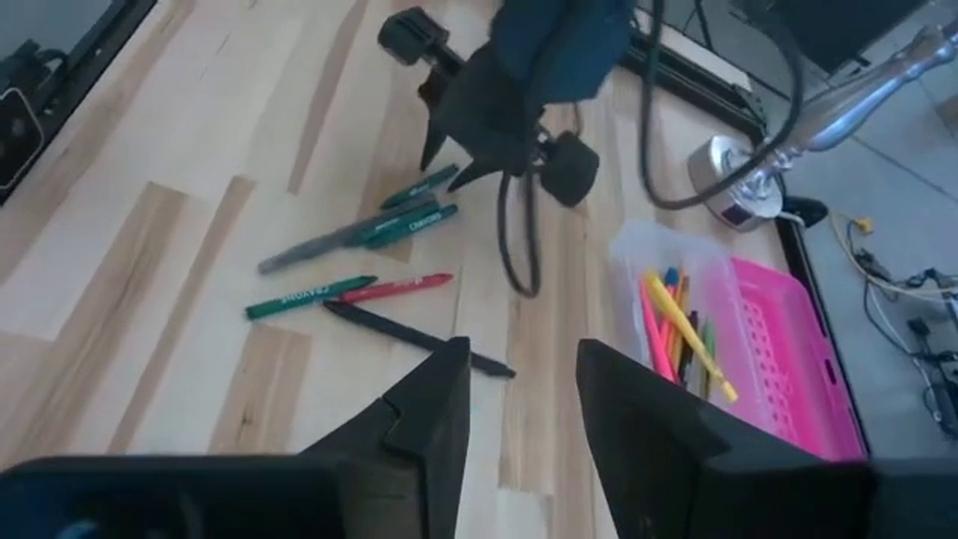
With respect to the fingers, the green pen @ <304, 298> is located on the left.
In the left-right direction, the red crayon @ <391, 289> is displaced from the claw by 2.9 inches to the left.
The approach-axis offset between the TCP and the red crayon @ <391, 289> is 8.8 inches.
